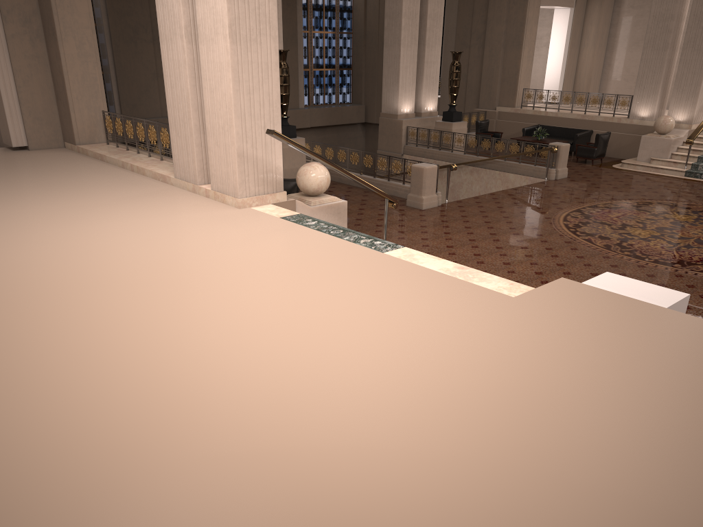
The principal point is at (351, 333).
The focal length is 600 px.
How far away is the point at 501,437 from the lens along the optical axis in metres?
3.25

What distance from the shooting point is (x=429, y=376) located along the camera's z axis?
3.84m

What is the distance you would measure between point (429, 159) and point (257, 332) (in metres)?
14.1

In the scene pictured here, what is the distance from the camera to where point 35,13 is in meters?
11.0

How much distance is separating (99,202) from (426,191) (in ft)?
20.3

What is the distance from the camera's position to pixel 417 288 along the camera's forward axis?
206 inches

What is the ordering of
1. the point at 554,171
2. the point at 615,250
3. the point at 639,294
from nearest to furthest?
the point at 639,294 → the point at 615,250 → the point at 554,171

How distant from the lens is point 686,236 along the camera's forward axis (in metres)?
10.4

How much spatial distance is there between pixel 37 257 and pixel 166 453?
3734 millimetres

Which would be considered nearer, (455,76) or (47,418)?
(47,418)

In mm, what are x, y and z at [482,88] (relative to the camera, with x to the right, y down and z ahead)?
(4520, -8394, 20794)

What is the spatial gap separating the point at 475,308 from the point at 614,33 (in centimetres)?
2252

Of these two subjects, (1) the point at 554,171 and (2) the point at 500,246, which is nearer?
(2) the point at 500,246

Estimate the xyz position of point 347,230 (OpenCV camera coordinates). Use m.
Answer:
(-0.04, -1.17, 6.89)

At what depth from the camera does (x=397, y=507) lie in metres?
2.74

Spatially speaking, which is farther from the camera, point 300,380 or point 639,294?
point 639,294

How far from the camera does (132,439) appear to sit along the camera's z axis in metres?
3.18

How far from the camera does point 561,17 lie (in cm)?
2201

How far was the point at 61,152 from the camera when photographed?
37.8 feet

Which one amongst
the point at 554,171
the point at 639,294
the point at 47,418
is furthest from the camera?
the point at 554,171

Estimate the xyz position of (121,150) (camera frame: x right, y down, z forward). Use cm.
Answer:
(-419, -333, 1104)

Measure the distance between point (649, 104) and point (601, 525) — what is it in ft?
57.6

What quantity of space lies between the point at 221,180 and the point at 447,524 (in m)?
6.31
